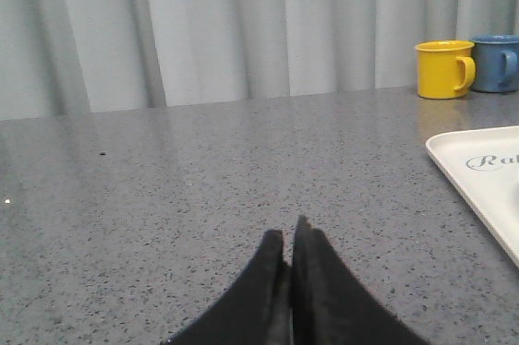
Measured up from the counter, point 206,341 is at 4.5 inches.
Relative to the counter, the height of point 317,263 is 4.2 inches.
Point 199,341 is 4.5 inches above the counter.
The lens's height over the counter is 6.4 inches.
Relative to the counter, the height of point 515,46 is 2.4 inches.
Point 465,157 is 0.0 inches above the counter.
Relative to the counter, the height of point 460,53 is 2.4 inches.
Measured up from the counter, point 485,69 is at 1.3 inches.
